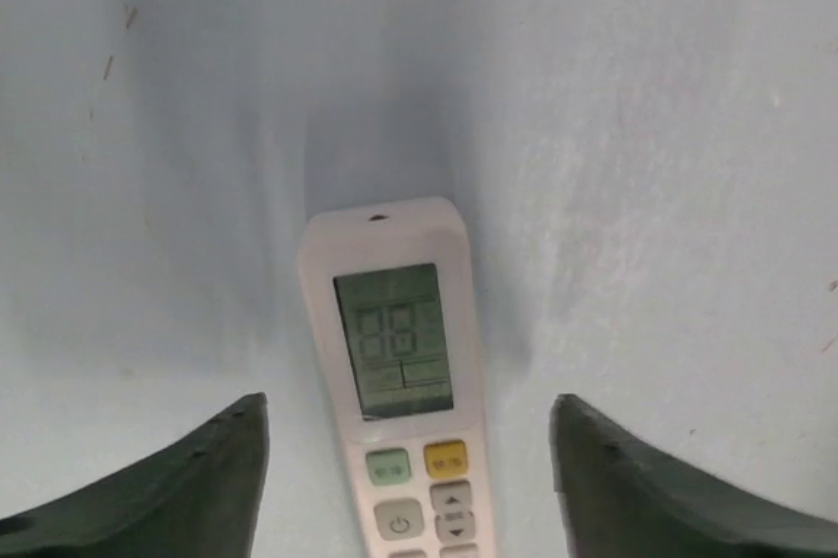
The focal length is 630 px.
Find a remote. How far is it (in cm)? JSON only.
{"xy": [384, 262], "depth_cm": 12.9}
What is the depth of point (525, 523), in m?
0.194
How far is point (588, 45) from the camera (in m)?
0.128
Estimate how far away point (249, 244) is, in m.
0.146
